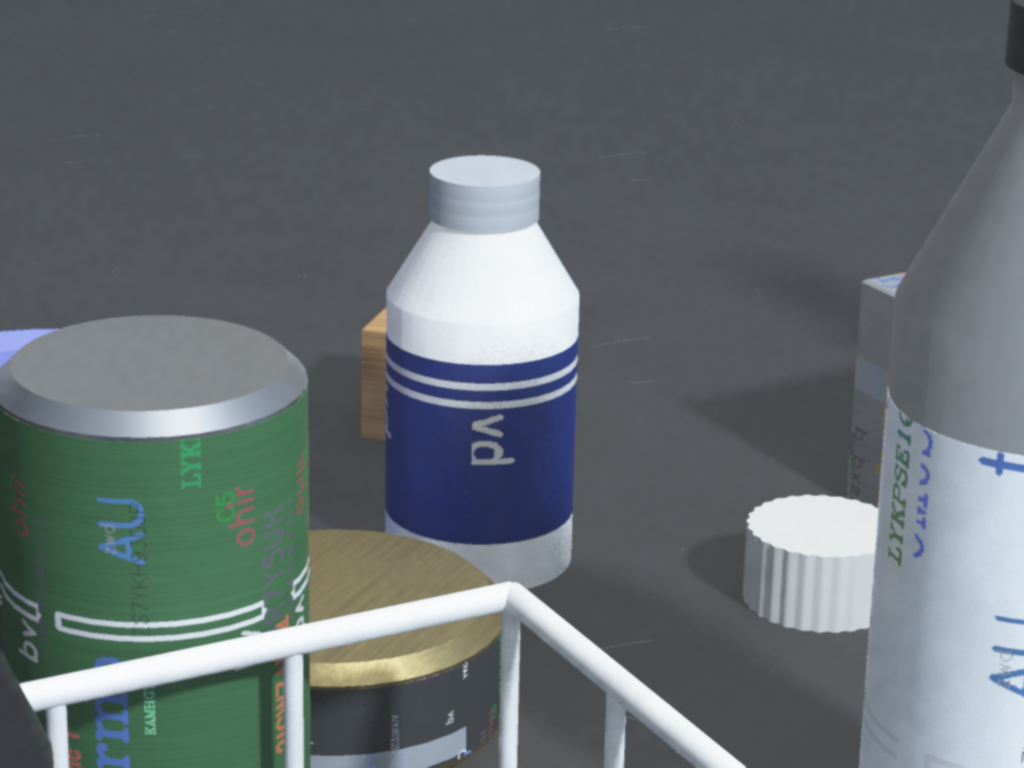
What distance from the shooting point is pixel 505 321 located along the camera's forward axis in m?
0.714

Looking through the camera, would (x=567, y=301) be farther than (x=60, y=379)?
Yes

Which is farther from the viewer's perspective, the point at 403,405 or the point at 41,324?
the point at 41,324

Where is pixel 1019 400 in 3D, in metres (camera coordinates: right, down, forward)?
(0.098, 0.003, 0.515)

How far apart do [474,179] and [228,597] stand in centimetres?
20.1

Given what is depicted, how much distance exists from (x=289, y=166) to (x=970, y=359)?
0.648m

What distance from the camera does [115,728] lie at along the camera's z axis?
55.5 cm

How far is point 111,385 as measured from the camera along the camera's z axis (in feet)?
1.794

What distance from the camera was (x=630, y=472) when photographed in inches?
32.51

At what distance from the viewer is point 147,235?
1.040 metres

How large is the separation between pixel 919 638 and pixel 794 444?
0.307 m

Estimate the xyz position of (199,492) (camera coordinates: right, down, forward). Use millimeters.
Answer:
(-63, 22, 538)

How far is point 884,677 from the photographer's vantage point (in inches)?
21.98

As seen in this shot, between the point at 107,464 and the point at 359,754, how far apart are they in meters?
0.126

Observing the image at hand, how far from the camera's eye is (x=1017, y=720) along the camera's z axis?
53.8 cm

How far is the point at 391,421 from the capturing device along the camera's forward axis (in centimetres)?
74.1

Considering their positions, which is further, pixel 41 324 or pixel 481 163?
pixel 41 324

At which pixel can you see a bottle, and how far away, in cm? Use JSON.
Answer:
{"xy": [483, 378], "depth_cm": 71.9}
